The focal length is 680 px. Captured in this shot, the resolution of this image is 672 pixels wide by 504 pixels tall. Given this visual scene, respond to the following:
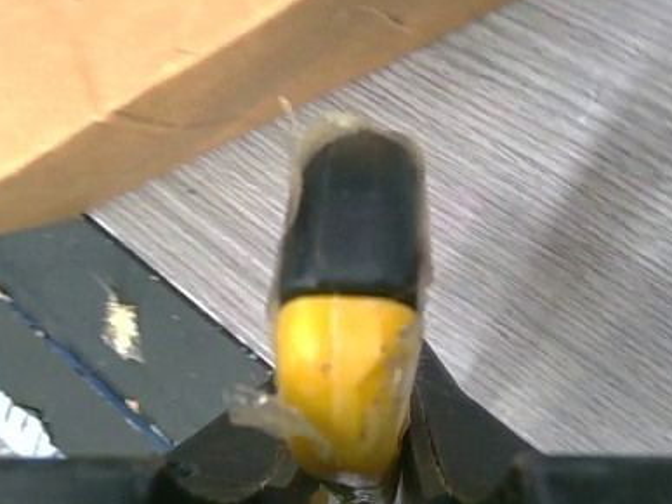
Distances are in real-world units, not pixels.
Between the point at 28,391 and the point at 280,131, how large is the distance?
17.9 centimetres

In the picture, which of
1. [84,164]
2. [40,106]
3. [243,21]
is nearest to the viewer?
[243,21]

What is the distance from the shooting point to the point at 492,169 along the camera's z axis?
0.645ft

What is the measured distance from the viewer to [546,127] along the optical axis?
0.19 meters

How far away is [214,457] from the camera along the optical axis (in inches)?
3.10

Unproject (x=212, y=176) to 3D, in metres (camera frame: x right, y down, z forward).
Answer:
(-0.044, -0.027, 0.249)

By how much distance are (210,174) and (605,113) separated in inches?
5.37

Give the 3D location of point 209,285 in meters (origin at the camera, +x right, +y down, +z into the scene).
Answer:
(-0.047, 0.013, 0.256)

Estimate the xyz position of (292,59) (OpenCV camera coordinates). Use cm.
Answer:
(-1.1, -4.9, 17.4)

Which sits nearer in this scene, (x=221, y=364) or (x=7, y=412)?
(x=221, y=364)

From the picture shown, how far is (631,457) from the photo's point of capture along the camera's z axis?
33 mm

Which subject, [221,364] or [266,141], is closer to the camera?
[266,141]

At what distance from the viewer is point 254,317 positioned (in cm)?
24.7

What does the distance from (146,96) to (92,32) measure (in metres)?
0.02

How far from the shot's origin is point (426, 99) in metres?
0.20

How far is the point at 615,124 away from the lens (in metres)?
0.18

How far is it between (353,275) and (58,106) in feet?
0.44

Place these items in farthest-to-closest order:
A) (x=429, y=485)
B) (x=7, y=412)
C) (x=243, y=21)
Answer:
(x=7, y=412) > (x=243, y=21) > (x=429, y=485)

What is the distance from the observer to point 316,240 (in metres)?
0.07

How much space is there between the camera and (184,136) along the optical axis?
21.4cm

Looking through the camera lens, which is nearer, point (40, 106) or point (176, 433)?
point (40, 106)

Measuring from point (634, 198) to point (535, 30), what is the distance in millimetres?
54

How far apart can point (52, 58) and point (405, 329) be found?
141 millimetres
